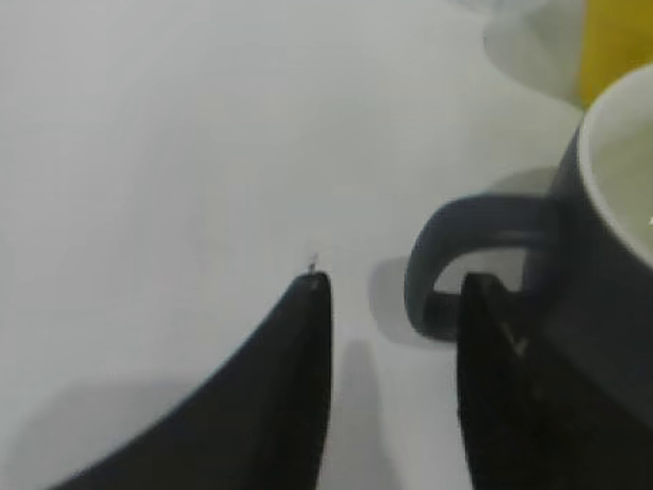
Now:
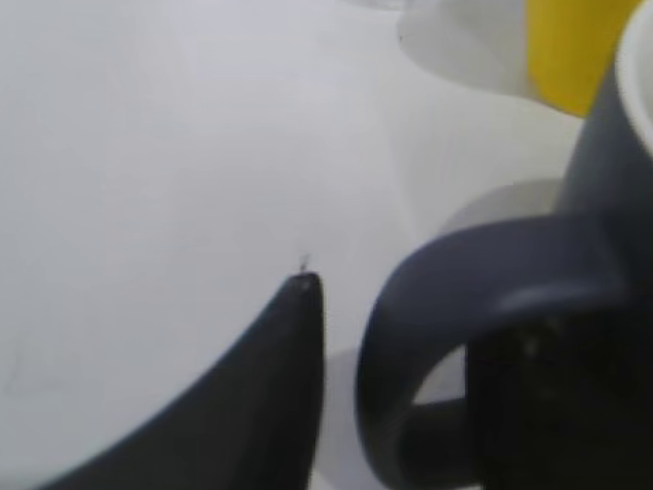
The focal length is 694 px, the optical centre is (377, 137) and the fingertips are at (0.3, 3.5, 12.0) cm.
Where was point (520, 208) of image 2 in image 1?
[529, 187]
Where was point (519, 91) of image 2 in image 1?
[567, 97]
